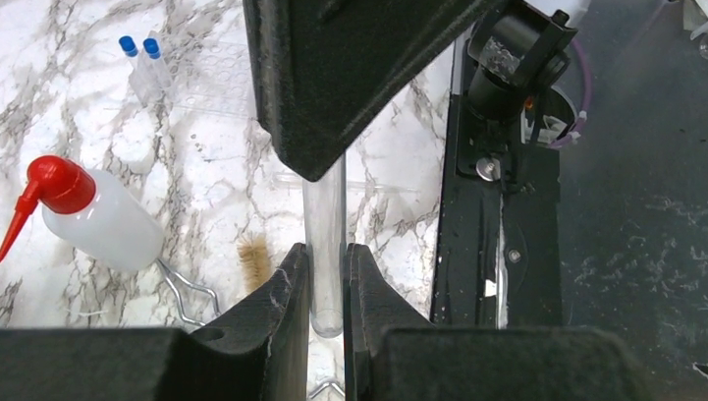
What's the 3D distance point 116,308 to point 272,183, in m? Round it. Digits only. 0.18
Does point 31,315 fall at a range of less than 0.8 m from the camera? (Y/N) Y
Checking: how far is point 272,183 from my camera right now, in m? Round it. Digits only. 0.44
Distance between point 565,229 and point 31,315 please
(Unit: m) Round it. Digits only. 0.51
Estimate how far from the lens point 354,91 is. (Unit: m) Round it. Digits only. 0.09
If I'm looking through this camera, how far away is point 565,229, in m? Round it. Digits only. 0.44
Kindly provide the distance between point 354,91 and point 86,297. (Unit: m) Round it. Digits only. 0.39
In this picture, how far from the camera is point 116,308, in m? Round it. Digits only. 0.38
